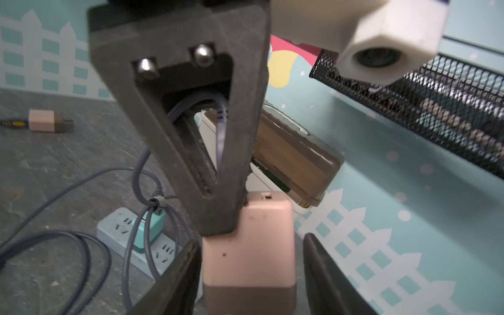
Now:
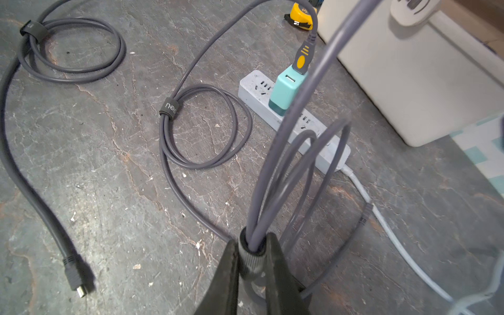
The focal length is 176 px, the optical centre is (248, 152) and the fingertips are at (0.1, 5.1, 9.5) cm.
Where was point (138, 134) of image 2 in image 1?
out of view
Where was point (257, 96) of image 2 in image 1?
[116, 237]
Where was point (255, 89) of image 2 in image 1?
[115, 229]
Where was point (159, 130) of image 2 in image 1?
out of view
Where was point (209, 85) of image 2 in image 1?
[57, 230]
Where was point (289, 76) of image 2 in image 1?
[145, 219]
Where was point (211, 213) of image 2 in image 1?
out of view
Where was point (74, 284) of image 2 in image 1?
out of view
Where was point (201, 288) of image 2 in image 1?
out of view
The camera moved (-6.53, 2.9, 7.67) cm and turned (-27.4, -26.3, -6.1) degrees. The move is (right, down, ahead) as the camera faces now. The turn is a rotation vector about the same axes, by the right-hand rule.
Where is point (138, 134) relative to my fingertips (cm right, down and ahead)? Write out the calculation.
Same point in image 1: out of view, so can't triangulate
Estimated depth ≈ 21.3 cm
Right of the camera ≈ -13.3 cm
Down from the camera ≈ -2.0 cm
From the fingertips = (right, down, depth) − fingertips = (-13.3, -2.0, 21.3) − (0.1, 5.1, 9.5) = (-13.4, -7.1, 11.8) cm
Would closing now pinch that exact spot? no
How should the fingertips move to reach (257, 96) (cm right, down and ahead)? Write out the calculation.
Same point in image 1: (116, 237)
Lens distortion: small
With the camera's turn undone = (116, 237) rotated by (27.4, 26.3, 6.1) degrees = (219, 132)
Shift in x = 219 − 257 = -38 px
Pixels from centre = 219 − 248 = -29 px
Depth = (focal length × move right − pixels from centre × move ahead) / shift = (176 × (-6.53) − (-29) × 7.67) / (-38) = (-1149.28 − (-222.43)) / (-38) = -926.85 / (-38) = 24.4 cm
Right of the camera ≈ 1.3 cm
Down from the camera ≈ -7.2 cm
From the fingertips = (right, down, depth) − fingertips = (1.3, -7.2, 24.4) − (0.1, 5.1, 9.5) = (1.2, -12.3, 14.9) cm
Would closing now pinch that exact spot? no
